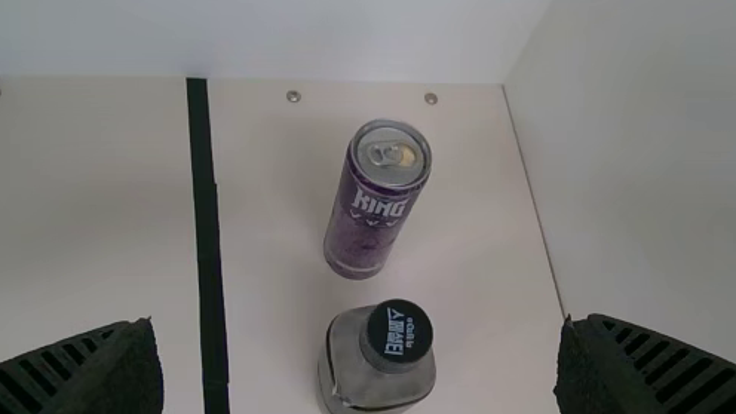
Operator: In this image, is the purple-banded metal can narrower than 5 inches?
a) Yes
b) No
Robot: a)
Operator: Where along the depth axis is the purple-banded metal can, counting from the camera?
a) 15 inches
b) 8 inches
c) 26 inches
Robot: a)
